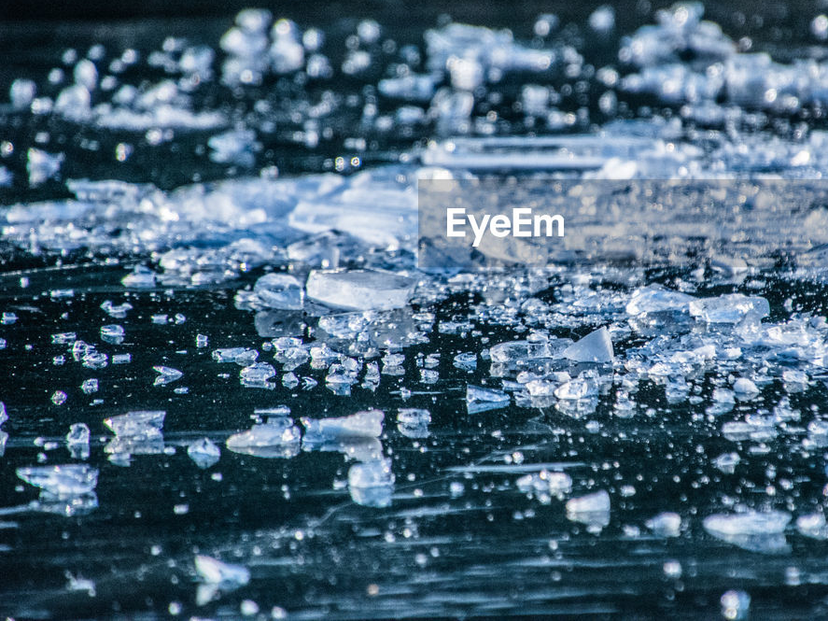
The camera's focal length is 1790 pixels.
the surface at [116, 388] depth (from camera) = 130 cm.
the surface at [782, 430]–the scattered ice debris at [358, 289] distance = 38 cm.
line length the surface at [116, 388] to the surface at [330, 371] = 16 cm.
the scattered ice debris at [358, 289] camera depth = 143 cm.
